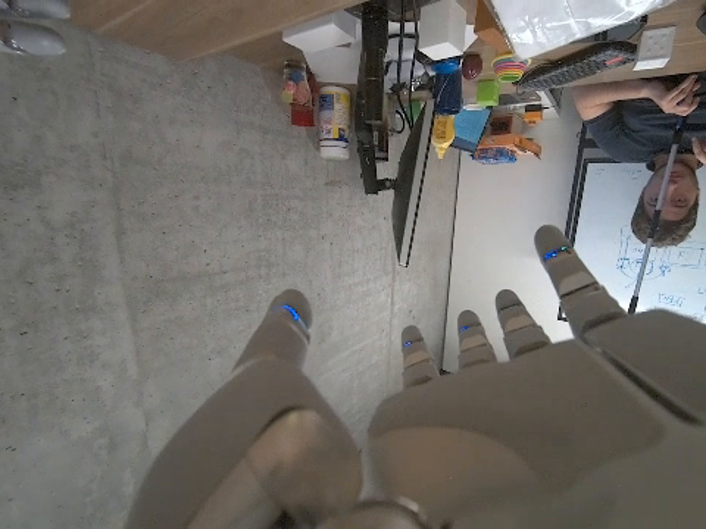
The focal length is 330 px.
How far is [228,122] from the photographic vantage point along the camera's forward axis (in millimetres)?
978

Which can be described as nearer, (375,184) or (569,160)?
(375,184)

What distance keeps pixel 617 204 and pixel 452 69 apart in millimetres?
1262

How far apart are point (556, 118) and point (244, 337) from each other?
1.94m

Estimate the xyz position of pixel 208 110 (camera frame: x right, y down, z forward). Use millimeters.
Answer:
(-375, -371, 932)

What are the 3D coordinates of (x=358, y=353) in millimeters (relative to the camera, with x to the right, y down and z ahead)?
(33, 402, 1580)

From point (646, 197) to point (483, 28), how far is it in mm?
1010

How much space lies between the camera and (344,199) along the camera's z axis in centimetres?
139.6

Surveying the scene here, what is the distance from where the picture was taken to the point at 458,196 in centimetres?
224.7

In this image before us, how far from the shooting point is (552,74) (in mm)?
810

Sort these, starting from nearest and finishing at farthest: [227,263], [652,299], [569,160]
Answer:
1. [227,263]
2. [652,299]
3. [569,160]

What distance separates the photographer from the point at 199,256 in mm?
943

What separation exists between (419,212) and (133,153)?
143.8cm

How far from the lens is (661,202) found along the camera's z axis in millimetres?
1001

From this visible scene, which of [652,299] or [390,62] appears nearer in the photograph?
[390,62]

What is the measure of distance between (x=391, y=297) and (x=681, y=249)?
136.8 centimetres

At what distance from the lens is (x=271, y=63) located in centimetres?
101.4

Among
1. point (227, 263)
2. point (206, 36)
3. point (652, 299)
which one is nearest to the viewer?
point (206, 36)

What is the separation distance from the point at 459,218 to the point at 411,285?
0.67 metres

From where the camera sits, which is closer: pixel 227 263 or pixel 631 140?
pixel 227 263

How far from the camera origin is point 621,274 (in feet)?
4.87

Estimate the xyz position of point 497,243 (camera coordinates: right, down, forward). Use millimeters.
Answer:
(977, -130, 2092)

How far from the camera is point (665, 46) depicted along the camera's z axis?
1.980ft
